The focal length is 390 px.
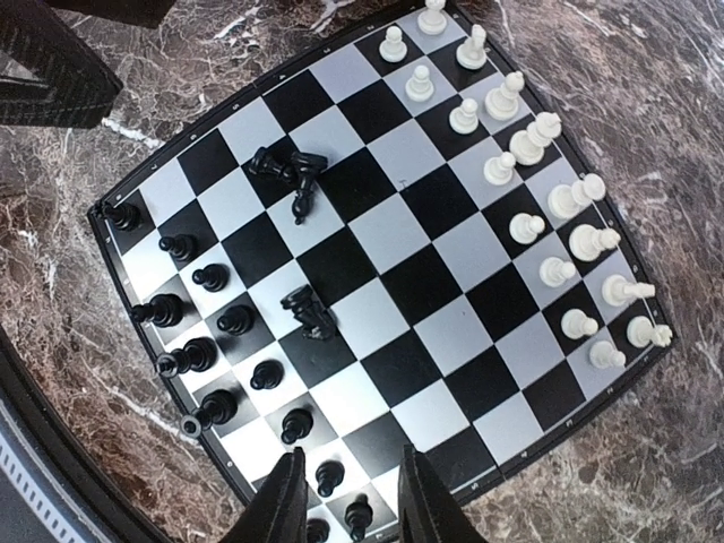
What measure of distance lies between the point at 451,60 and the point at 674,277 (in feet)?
0.674

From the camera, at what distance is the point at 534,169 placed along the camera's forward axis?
0.638 ft

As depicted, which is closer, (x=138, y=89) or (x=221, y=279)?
(x=221, y=279)

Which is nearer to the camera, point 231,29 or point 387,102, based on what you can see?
point 387,102

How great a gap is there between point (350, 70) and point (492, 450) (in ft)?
0.760

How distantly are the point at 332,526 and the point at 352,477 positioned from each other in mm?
37

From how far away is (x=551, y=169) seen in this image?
0.194 metres

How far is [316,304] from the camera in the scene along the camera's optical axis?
193 millimetres

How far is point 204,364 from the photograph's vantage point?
19.7 centimetres

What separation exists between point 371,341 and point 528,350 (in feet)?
0.280

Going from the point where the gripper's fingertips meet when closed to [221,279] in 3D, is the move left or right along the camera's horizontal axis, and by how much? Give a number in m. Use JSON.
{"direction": "left", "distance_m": 0.071}

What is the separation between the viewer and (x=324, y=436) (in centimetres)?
19.8

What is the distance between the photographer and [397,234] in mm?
199

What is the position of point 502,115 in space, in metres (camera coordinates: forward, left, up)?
(0.192, -0.084, 0.087)

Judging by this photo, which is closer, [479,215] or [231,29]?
[479,215]

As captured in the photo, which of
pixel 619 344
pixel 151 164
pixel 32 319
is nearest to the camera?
pixel 619 344

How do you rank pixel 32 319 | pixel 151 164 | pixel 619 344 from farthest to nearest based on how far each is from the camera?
pixel 32 319, pixel 151 164, pixel 619 344

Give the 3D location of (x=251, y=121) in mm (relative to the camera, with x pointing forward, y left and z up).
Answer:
(210, 58, 88)

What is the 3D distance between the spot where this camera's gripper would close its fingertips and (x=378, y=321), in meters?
0.109

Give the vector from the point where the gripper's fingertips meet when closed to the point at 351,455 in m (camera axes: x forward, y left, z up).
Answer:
(0.103, 0.000, -0.048)

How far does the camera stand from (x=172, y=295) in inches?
8.12

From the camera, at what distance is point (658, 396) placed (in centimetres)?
19.7

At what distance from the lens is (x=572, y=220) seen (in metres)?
0.191

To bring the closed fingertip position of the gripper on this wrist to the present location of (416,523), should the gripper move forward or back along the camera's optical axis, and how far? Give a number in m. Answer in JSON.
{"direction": "back", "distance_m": 0.027}

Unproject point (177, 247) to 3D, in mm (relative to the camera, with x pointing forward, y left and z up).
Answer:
(199, 96, 14)

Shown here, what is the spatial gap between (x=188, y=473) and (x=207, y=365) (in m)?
0.090

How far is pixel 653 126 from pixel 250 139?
0.275 m
